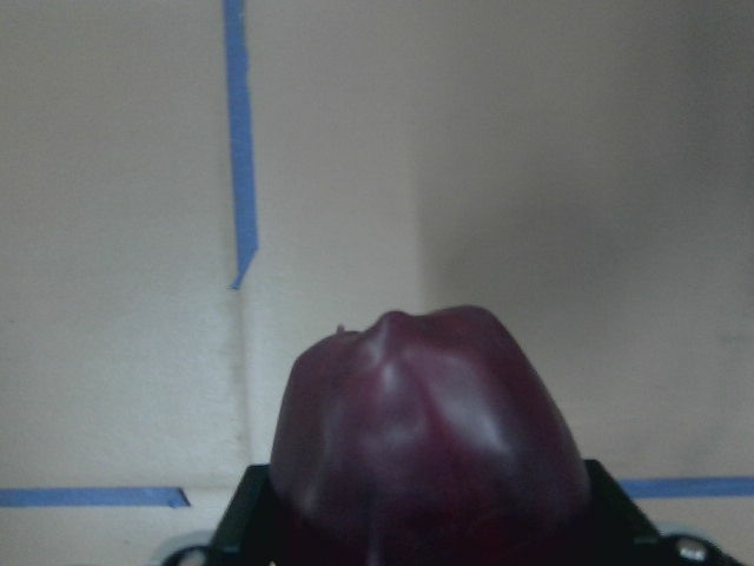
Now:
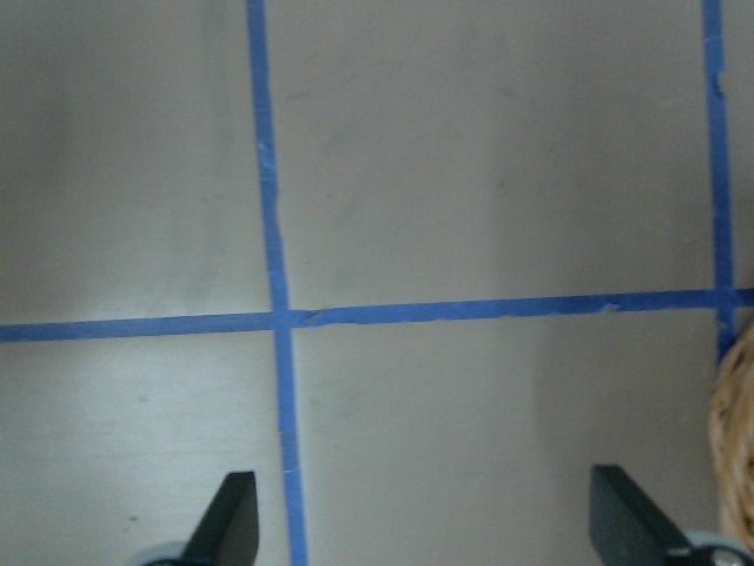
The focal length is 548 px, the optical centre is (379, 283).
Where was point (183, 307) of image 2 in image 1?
[682, 467]
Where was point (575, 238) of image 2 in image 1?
out of view
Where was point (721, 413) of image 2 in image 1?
out of view
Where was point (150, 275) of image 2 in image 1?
[644, 429]
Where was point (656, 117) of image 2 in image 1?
out of view
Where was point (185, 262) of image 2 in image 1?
[691, 414]
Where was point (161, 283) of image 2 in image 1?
[658, 439]
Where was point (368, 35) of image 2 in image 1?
out of view
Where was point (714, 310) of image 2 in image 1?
out of view
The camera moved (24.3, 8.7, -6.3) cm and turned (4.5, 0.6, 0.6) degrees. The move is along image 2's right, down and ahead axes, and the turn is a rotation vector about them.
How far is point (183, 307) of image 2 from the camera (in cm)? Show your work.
Match in image 1: (682, 467)
Lens distortion: small
Without the rotation = (682, 467) rotated by (-4.5, -0.6, -0.6) degrees = (686, 512)
Parallax in x = 686 - 183 = 503 px
Pixels from centre = 686 - 379 = 307 px
Depth = (focal length * move right - pixels from centre * move ahead) / parallax = (548 * 24.3 - 307 * (-6.3)) / 503 = (13316.4 - (-1934.1)) / 503 = 15250.5 / 503 = 30.3 cm
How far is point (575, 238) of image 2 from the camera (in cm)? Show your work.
Match in image 1: out of view, so can't triangulate
Estimated depth ~ 29.1 cm
